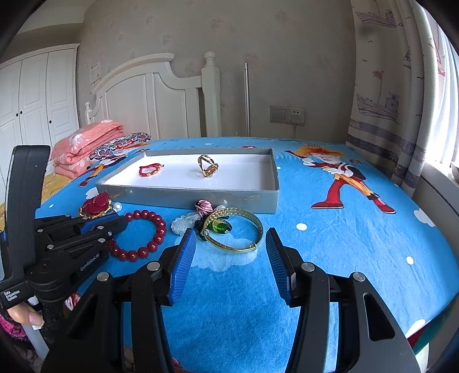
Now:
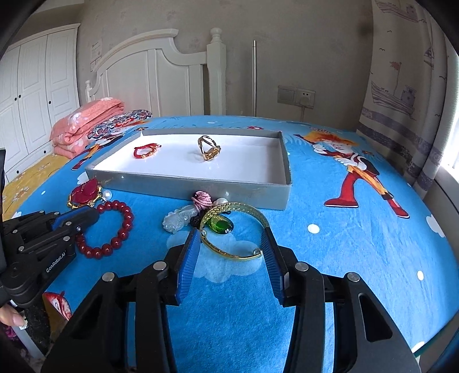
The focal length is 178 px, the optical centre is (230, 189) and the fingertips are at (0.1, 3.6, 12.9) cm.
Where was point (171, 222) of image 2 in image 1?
[178, 225]
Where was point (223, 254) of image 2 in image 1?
[224, 248]
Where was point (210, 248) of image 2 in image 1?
[213, 243]
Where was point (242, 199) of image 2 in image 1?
[238, 205]
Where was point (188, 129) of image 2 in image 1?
[187, 150]
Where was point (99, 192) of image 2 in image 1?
[109, 204]
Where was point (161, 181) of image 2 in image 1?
[167, 193]
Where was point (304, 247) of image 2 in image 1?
[294, 241]
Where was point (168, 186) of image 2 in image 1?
[173, 197]
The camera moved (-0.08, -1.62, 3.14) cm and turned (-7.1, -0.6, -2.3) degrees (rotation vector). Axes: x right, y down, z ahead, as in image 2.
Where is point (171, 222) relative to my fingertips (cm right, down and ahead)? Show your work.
In image 1: (178, 225)
Lens distortion: small
With the camera's turn undone = (178, 225) rotated by (7.1, 0.6, 2.3) degrees = (180, 200)
Shift in y = 200 − 222 = -22 px
Pixels from centre = 200 − 189 = 11 px
Depth = (focal length × move down − pixels from centre × move ahead) / shift = (178 × (-1.62) − 11 × 3.14) / (-22) = (-288.36 − 34.54) / (-22) = -322.9 / (-22) = 14.7 cm
Right of the camera ≈ -5.1 cm
Down from the camera ≈ 2.8 cm
Offset = (right, down, depth) − fingertips = (-5.1, 2.8, 14.7) − (0.1, 3.6, 12.9) = (-5.2, -0.8, 1.8) cm
Between the fingers? no
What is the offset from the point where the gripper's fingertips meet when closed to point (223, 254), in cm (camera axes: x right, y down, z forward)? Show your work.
In image 1: (224, 248)
Lens distortion: small
With the camera's turn undone = (224, 248) rotated by (7.1, 0.6, 2.3) degrees = (224, 224)
Shift in y = 224 − 254 = -30 px
Pixels from centre = 224 − 189 = 35 px
Depth = (focal length × move down − pixels from centre × move ahead) / shift = (178 × (-1.62) − 35 × 3.14) / (-30) = (-288.36 − 109.9) / (-30) = -398.26 / (-30) = 13.3 cm
Right of the camera ≈ -0.6 cm
Down from the camera ≈ 5.1 cm
Offset = (right, down, depth) − fingertips = (-0.6, 5.1, 13.3) − (0.1, 3.6, 12.9) = (-0.7, 1.5, 0.4) cm
Between the fingers? maybe
